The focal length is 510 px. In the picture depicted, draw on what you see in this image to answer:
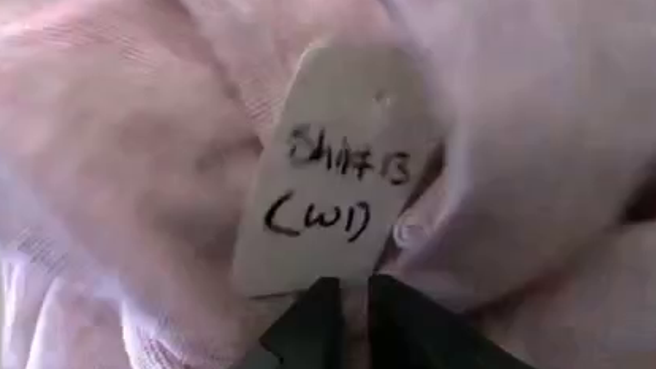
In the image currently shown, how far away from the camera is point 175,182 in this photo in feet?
0.313

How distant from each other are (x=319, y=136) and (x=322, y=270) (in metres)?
0.027

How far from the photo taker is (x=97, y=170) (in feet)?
0.301

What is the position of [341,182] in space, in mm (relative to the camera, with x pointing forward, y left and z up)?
(98, -2, 0)

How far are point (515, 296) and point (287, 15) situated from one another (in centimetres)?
7.5

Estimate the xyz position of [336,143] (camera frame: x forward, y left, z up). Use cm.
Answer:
(9.5, -0.1, 0.7)

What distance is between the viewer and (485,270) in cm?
10.7

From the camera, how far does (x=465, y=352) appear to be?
0.229ft

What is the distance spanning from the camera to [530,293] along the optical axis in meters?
0.110

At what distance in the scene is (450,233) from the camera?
10.0 centimetres

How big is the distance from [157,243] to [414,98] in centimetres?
5.5

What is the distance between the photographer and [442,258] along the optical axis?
0.103 metres

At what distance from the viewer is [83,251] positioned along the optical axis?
9.2 cm

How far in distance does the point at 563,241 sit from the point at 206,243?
72 millimetres

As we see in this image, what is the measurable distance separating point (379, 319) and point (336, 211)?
0.073 feet

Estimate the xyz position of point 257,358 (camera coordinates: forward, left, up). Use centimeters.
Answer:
(6.7, 0.9, -2.3)

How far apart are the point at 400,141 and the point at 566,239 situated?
4.1cm

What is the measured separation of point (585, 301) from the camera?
104 millimetres
